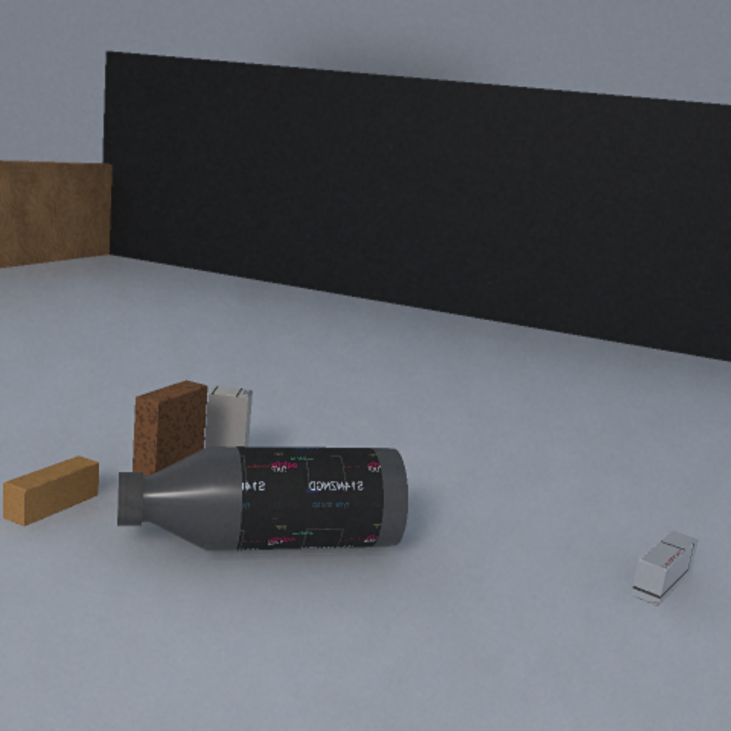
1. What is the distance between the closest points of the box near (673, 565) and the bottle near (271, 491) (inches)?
approx. 5.3 in
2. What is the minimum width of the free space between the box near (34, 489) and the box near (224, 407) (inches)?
approx. 3.3 in
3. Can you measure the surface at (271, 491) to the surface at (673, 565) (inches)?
approx. 9.2 in
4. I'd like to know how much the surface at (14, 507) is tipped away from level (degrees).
approx. 90 deg
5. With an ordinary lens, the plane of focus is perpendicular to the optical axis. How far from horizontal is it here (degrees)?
approx. 76 deg
